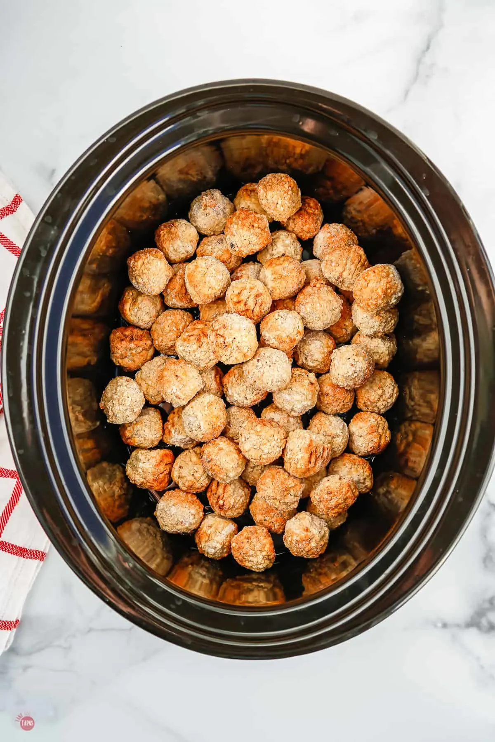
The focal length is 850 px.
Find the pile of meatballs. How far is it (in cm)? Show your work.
Position in the image: (251, 366)
Opposite edges: (246, 567), (266, 176)
Span in pixels = √((266 − 246)² + (567 − 176)²) = 392 px
Physical span ≈ 23.5 cm
Depth = focal length × physical span / span in pixels = 850 × 23.5 / 392 = 51.0 cm
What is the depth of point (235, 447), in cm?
50.9
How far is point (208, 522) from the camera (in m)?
0.512
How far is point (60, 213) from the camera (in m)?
0.445
